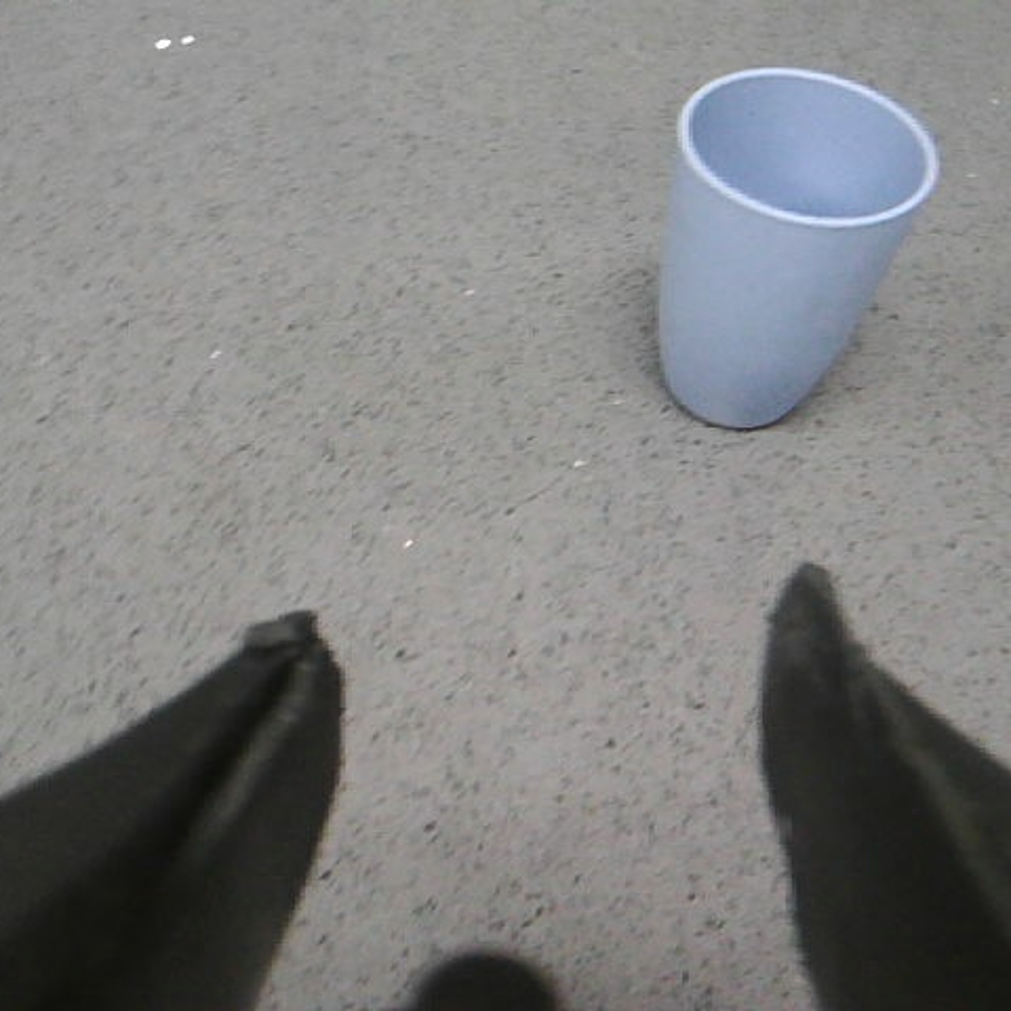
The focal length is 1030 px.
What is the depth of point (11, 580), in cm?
31.5
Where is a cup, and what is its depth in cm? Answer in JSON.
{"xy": [807, 173], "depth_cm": 35.3}
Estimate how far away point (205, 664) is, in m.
0.304
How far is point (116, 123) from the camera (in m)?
0.459
